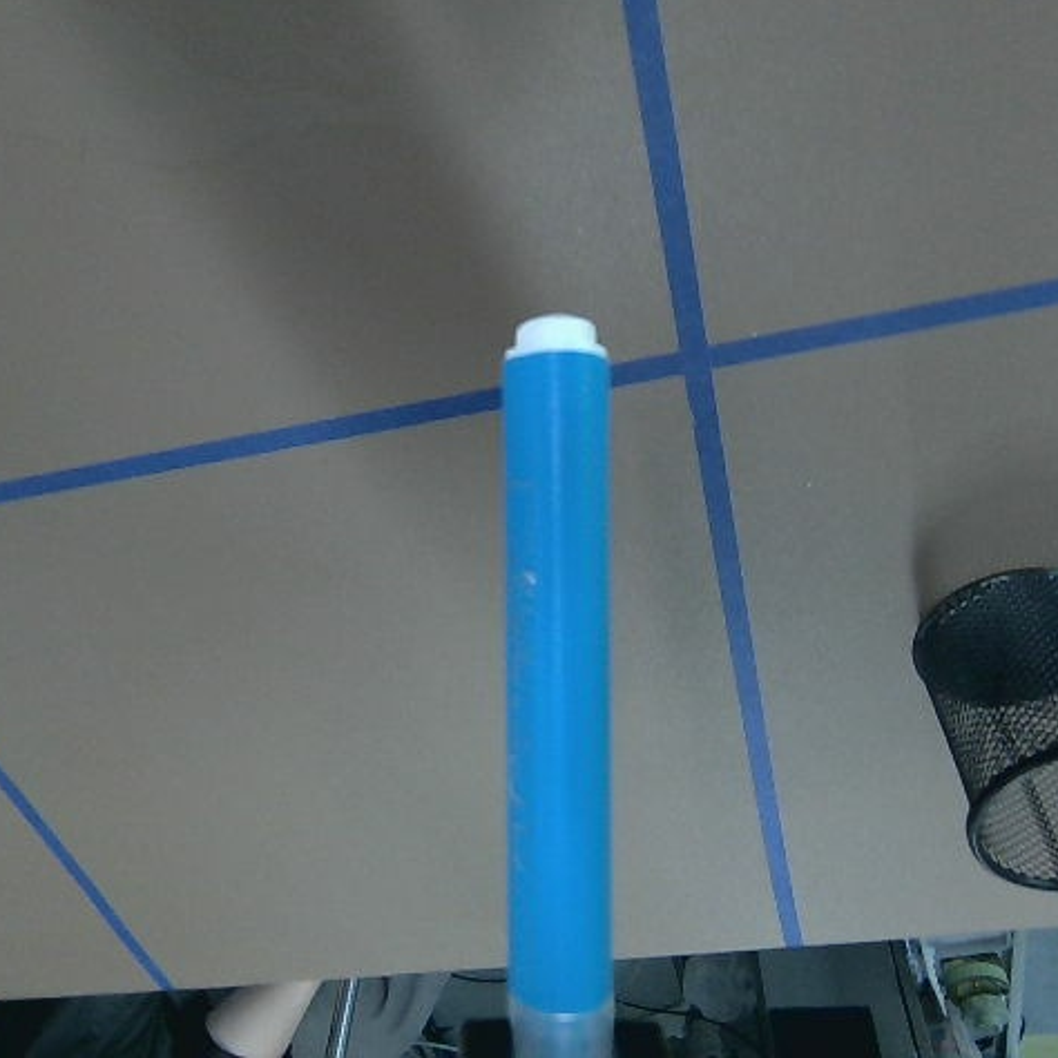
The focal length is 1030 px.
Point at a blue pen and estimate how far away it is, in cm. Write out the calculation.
Position in the image: (556, 367)
Edge pixels: (507, 686), (607, 686)
Apparent size = 607 - 507 = 100 px
True size: about 1.4 cm
Depth = focal length * true size / apparent size = 1030 * 1.4 / 100 = 14.4 cm
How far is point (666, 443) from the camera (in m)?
0.403
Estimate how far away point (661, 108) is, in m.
0.325
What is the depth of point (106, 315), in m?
0.389
